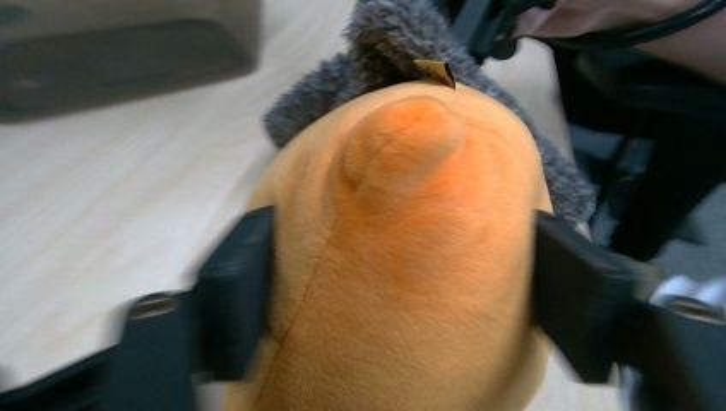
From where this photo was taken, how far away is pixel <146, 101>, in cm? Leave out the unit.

27.4

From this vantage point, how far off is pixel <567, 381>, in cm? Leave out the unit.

17.4

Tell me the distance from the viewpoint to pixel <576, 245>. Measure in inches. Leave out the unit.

2.9

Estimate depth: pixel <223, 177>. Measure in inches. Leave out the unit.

9.2

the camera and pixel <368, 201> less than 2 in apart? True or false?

false

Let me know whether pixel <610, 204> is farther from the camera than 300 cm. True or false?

false

